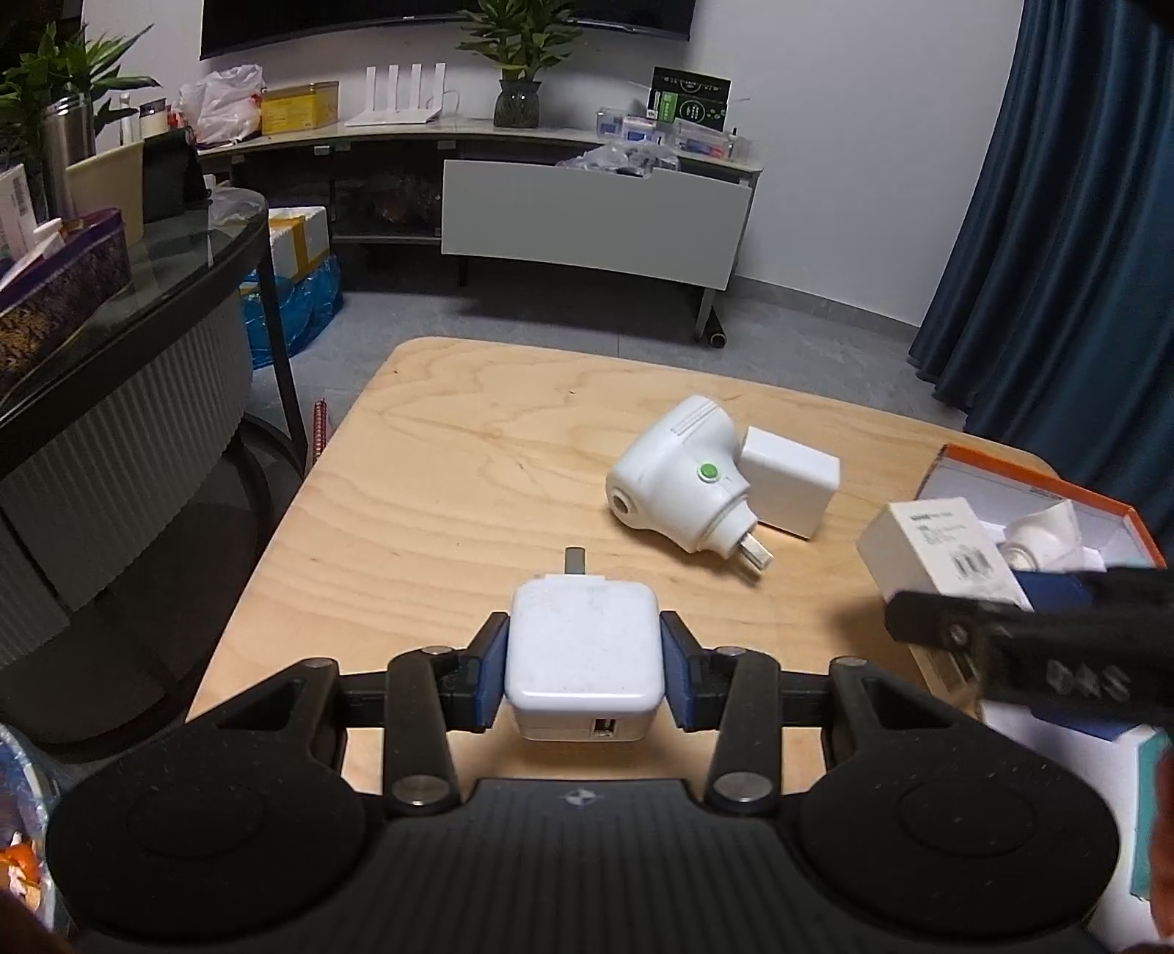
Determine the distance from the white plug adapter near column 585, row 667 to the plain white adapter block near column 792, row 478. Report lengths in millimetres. 161 millimetres
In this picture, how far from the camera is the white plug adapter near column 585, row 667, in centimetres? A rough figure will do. 13 centimetres
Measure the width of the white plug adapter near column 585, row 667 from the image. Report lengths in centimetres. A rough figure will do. 4 centimetres
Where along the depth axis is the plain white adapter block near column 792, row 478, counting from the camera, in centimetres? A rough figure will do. 25 centimetres
